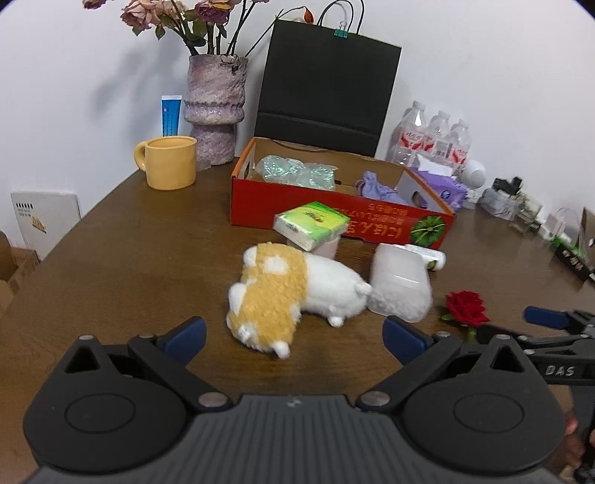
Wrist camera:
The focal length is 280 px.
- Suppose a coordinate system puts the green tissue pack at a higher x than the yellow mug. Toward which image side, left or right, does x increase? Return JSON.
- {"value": "right"}
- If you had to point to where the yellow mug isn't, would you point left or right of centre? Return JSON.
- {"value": "right"}
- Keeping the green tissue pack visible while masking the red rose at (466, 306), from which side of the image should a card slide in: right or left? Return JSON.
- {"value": "right"}
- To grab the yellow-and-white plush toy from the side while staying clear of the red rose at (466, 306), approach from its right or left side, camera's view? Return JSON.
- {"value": "left"}
